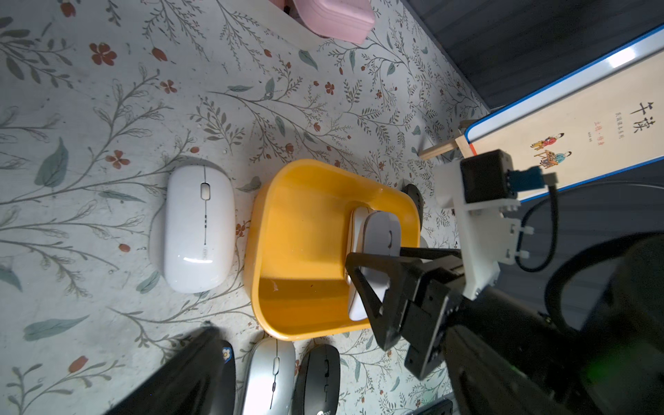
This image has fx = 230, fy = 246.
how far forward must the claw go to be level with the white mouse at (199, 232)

10.7 centimeters

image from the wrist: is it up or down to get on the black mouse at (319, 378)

down

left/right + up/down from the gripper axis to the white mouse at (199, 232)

left: 11.3 centimeters, down: 2.0 centimeters

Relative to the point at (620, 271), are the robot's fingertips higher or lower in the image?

lower

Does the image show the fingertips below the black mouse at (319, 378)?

no

